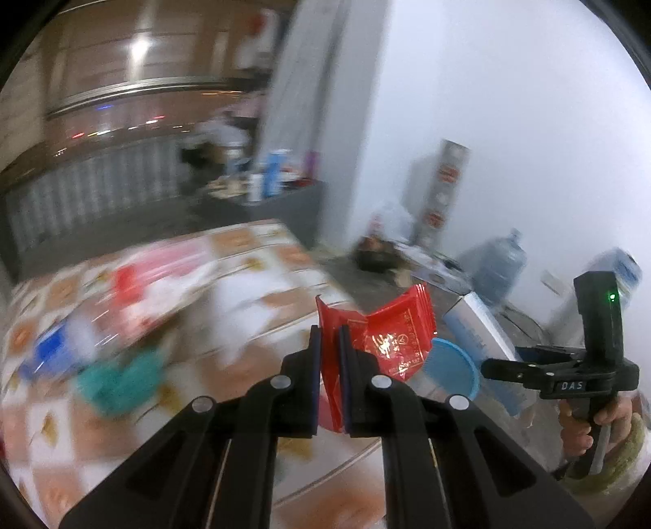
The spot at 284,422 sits 6.4 cm from the camera.
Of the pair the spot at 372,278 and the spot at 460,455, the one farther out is the spot at 372,278.
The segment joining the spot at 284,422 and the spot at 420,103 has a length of 163.9 cm.
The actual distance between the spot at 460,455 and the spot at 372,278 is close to 123.5 cm.
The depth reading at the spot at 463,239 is 137.6 cm.
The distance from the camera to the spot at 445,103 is 114.3 cm.
